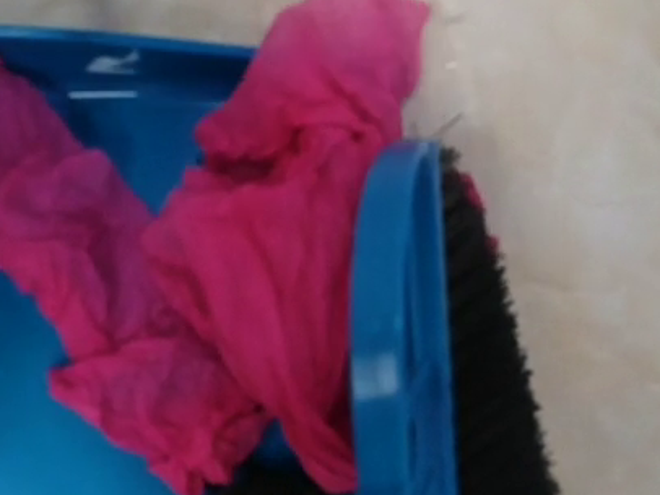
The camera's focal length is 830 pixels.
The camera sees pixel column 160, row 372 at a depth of 0.162 m.
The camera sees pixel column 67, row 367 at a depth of 0.161 m.
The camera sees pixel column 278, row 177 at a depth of 0.154 m.
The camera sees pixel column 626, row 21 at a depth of 0.191 m.
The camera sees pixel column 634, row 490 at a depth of 0.186 m.
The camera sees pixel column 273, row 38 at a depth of 0.160 m.
